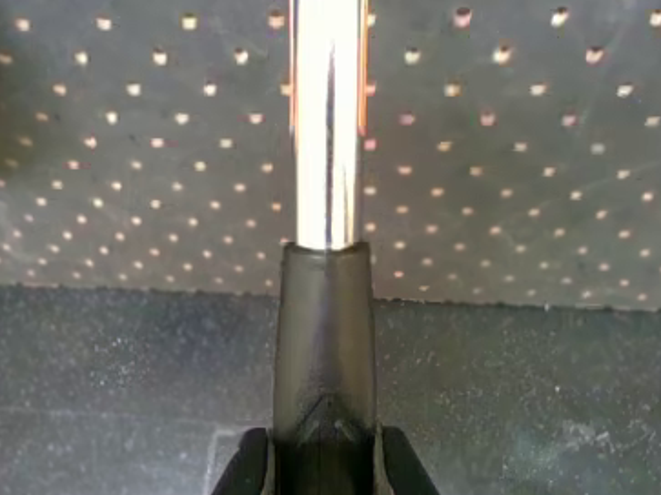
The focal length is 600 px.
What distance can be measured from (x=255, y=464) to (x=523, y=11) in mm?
136

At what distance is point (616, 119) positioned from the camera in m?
0.190

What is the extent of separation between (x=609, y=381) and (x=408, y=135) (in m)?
0.167

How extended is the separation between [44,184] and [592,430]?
0.267 m

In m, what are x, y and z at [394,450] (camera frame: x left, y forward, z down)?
(-0.009, 0.088, 0.030)

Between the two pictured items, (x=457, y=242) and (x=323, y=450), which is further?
(x=457, y=242)

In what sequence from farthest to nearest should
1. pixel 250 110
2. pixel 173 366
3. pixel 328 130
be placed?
pixel 173 366 → pixel 250 110 → pixel 328 130

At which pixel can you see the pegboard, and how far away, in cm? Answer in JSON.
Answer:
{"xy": [616, 141], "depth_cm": 19.8}

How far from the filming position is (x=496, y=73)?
7.03 inches

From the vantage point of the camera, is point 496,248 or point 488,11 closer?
point 488,11

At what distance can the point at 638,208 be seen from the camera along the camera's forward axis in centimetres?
22.7

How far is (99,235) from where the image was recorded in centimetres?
27.7

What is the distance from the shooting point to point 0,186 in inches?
9.87

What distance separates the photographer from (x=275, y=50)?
0.178 metres

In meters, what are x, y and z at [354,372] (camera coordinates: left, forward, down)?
(-0.003, 0.085, 0.018)

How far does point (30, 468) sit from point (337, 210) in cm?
28.2

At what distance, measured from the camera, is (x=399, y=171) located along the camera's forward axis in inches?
8.70

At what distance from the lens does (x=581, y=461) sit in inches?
10.72
